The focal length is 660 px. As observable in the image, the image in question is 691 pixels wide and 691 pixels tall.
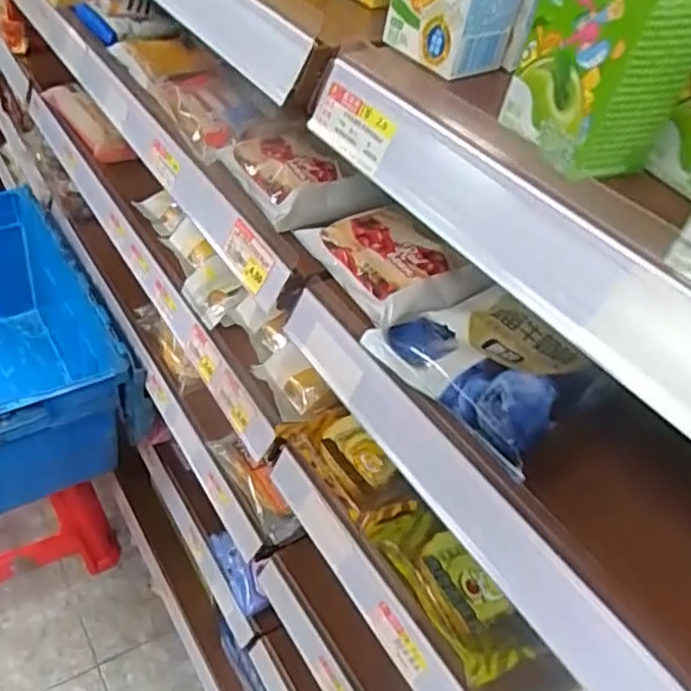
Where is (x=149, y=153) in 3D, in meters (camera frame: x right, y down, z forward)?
(-0.215, -0.207, 0.714)

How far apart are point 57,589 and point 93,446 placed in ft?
2.04

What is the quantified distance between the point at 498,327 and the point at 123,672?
1.32 meters

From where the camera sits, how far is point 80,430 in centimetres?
103.5

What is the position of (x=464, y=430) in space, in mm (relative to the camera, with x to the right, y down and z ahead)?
(72, 54, 424)

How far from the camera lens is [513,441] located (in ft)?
1.34

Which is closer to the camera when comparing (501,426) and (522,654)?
(501,426)

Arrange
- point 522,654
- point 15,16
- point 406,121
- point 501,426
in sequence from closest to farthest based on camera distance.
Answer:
point 406,121 < point 501,426 < point 522,654 < point 15,16

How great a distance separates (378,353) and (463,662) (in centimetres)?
25.3

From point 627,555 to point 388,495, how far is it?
22.4 centimetres

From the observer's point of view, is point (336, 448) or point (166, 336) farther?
point (166, 336)

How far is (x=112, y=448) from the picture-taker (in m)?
1.16

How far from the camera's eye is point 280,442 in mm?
678

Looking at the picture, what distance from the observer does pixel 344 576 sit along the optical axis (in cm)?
59.5

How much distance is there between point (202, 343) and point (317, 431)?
203 millimetres

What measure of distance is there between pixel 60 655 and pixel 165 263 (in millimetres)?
1052

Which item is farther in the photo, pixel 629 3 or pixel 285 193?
pixel 285 193

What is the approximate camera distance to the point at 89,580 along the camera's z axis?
5.008 feet

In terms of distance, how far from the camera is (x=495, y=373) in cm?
43.4

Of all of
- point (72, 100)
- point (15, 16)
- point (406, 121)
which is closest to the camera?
point (406, 121)

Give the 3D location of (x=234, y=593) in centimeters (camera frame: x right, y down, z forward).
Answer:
(-18.3, 41.1, 105.4)

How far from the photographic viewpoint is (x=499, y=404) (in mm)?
419

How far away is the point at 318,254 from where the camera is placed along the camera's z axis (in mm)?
541
